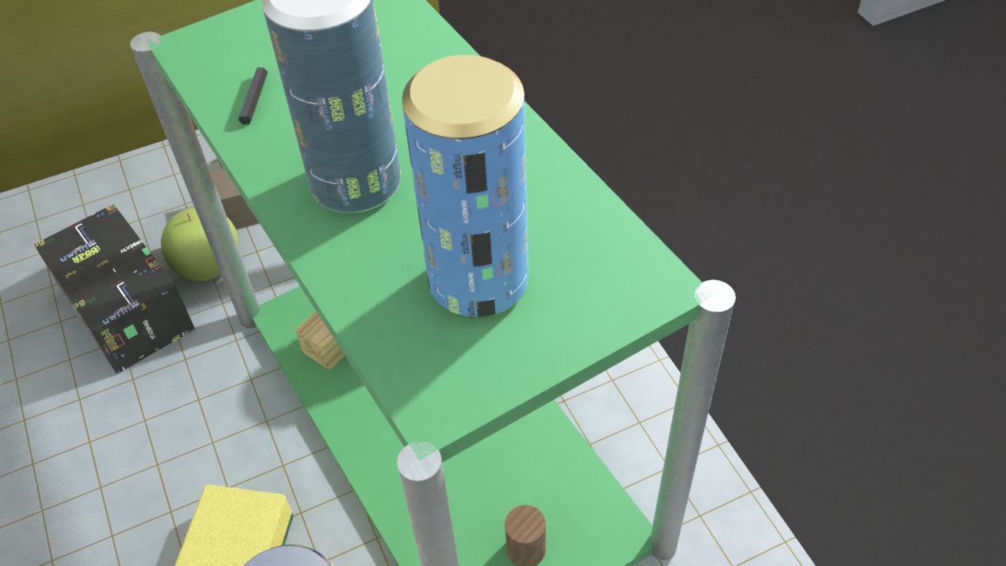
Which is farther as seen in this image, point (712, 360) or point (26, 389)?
point (26, 389)

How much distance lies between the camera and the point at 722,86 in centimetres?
229.0

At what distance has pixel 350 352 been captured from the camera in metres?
0.52

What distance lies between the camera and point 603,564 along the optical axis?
0.76m

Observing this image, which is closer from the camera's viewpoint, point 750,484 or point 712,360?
point 712,360

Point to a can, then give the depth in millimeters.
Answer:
[470, 181], 446 millimeters

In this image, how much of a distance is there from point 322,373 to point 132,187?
1.078 feet

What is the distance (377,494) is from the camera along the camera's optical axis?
31.39 inches

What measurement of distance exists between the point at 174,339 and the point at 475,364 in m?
0.49

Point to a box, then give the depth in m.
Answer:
(115,288), 0.870 m

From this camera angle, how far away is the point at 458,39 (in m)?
0.67

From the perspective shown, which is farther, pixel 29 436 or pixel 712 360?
pixel 29 436

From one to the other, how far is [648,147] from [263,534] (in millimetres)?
1574

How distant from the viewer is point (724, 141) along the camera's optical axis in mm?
2178

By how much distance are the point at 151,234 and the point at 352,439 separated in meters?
0.33

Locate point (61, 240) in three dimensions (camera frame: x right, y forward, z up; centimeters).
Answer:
(-39.3, 90.6, 3.7)

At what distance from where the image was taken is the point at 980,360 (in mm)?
1810

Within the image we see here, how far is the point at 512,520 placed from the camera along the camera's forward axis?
0.73m

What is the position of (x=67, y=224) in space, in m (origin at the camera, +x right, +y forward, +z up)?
(-0.431, 1.008, 0.058)
